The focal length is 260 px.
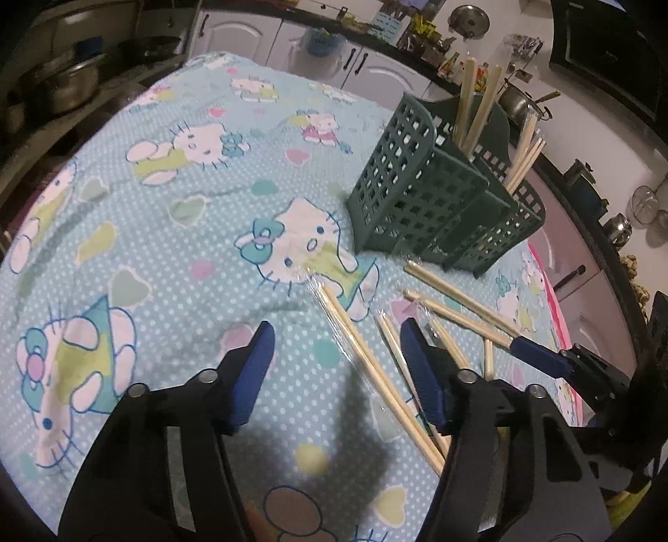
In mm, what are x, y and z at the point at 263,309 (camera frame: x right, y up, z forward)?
(-42, -26, 150)

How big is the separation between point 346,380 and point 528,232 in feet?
0.77

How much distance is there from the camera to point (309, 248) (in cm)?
19.2

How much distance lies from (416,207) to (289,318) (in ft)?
0.40

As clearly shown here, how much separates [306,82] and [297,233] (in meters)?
0.46

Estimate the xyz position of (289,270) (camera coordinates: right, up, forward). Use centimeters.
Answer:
(-3.0, -0.4, 17.3)

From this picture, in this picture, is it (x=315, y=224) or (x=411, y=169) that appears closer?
(x=411, y=169)

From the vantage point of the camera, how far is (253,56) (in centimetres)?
89.3

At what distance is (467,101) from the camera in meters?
0.16

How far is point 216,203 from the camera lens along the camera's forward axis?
181 millimetres

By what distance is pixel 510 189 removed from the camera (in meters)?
0.23

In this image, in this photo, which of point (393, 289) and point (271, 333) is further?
point (393, 289)

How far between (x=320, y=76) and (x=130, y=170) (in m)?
1.23

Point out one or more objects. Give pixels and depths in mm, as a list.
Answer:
- cartoon-cat tablecloth (175, 200): 166 mm

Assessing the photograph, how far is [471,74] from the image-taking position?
0.468ft

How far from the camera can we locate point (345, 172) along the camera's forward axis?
0.28 meters

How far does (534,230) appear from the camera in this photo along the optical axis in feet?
0.68

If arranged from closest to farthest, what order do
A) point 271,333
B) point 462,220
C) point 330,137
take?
1. point 271,333
2. point 462,220
3. point 330,137
